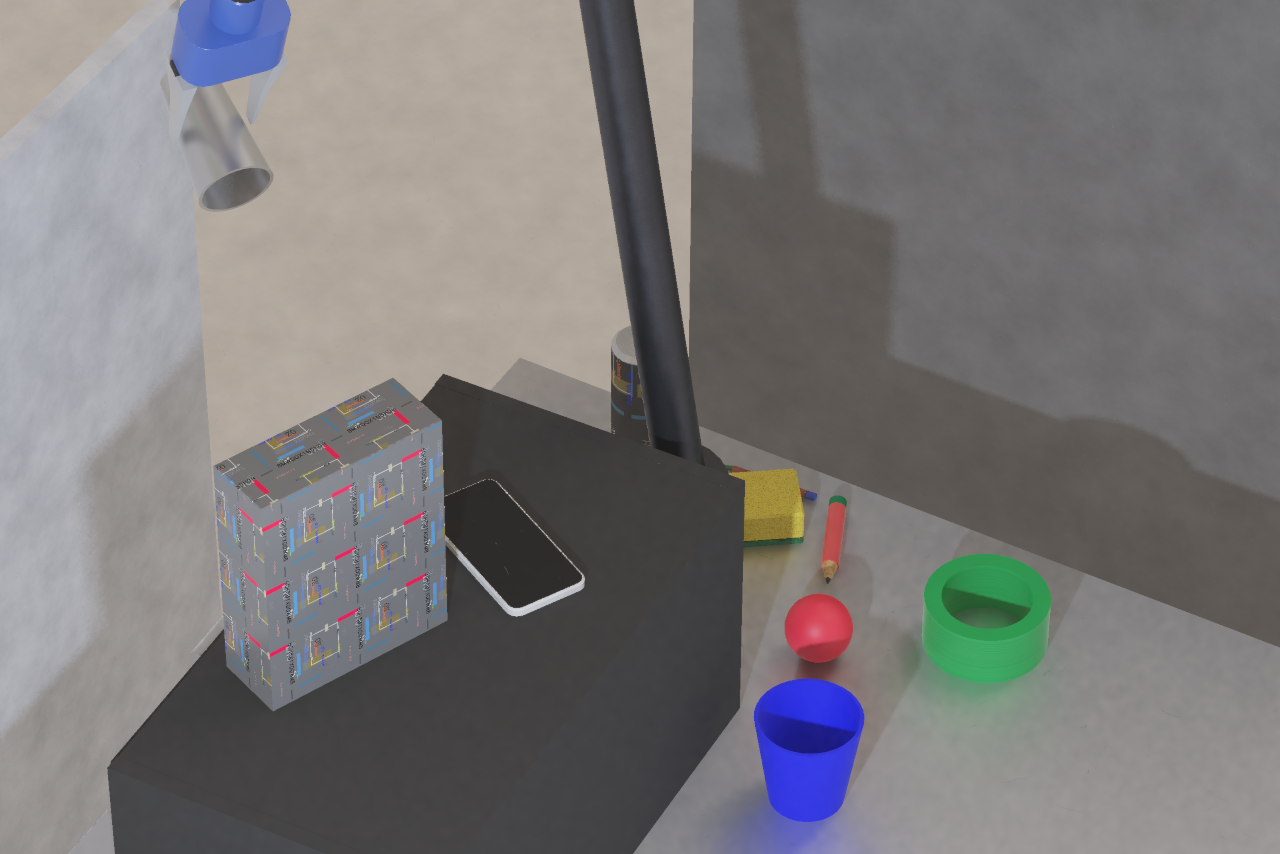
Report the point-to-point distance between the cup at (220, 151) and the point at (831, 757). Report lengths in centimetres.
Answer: 71 centimetres
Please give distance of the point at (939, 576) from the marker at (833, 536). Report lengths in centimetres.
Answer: 12 centimetres
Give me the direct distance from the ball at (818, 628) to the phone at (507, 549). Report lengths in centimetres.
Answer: 35 centimetres
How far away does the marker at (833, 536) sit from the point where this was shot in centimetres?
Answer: 440 centimetres
